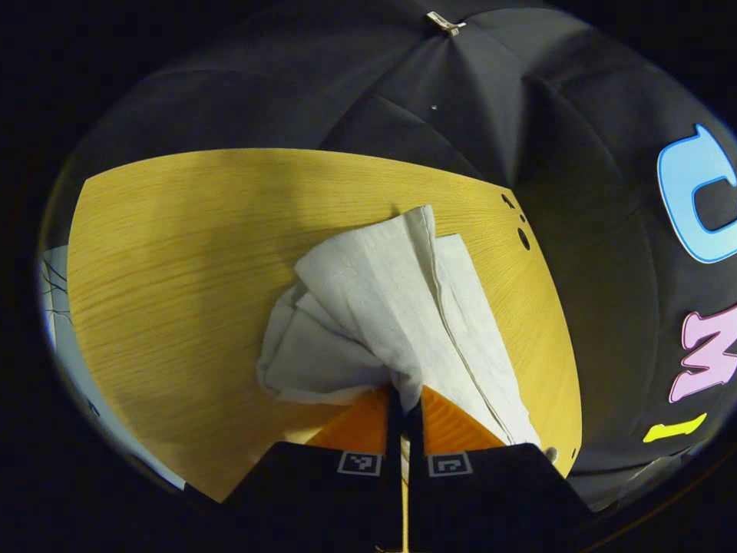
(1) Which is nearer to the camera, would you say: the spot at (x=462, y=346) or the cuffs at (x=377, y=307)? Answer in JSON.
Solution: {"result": "cuffs at (x=377, y=307)"}
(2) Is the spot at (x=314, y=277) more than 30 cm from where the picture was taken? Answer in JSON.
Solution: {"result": false}
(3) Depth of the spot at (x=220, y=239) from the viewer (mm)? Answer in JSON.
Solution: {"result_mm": 115}
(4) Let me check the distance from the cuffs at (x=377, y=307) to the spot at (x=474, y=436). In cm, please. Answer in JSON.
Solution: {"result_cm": 9.0}
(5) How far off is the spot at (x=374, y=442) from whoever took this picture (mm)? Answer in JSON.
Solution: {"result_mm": 72}
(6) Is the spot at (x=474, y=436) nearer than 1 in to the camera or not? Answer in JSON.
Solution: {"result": false}
